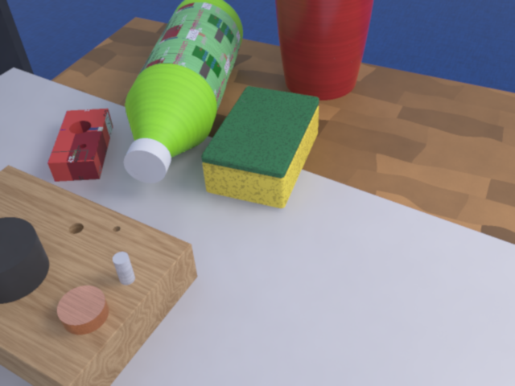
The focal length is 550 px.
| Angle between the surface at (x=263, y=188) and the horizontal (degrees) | 90 deg |
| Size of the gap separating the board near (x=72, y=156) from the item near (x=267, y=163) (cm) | 8.5 centimetres |
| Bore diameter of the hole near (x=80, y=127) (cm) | 1.7 centimetres |
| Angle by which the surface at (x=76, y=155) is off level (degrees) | 0 deg |
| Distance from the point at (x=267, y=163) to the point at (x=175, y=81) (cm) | 9.3 centimetres |
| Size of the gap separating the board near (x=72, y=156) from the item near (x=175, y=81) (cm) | 2.4 centimetres |
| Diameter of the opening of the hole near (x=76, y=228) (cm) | 0.9 centimetres |
